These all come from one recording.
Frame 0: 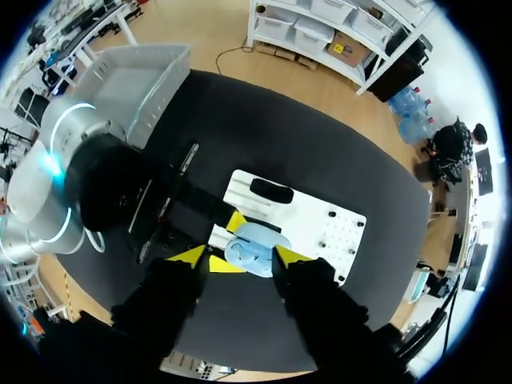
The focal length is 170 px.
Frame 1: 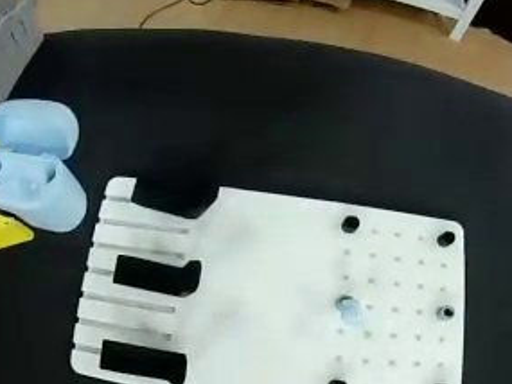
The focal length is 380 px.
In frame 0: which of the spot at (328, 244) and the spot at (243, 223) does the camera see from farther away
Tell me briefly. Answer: The spot at (328, 244) sits farther back.
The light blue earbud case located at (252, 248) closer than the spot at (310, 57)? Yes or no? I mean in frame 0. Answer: yes
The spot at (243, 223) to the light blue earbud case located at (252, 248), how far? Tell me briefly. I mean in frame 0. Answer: Somewhere around 23 millimetres.
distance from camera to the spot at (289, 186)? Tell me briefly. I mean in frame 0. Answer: Roughly 300 millimetres.
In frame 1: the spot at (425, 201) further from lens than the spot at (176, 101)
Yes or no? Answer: no
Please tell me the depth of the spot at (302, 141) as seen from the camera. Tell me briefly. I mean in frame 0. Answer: Depth: 311 millimetres.
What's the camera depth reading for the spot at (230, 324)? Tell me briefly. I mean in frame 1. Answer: Its depth is about 253 millimetres.
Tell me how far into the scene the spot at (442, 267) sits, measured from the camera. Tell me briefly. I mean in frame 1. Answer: It's about 267 millimetres away.
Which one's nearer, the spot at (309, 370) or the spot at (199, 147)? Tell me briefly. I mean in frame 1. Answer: Pretty sure it's the spot at (309, 370).
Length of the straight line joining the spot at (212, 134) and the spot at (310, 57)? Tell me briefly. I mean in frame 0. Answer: Around 1410 millimetres, point to point.
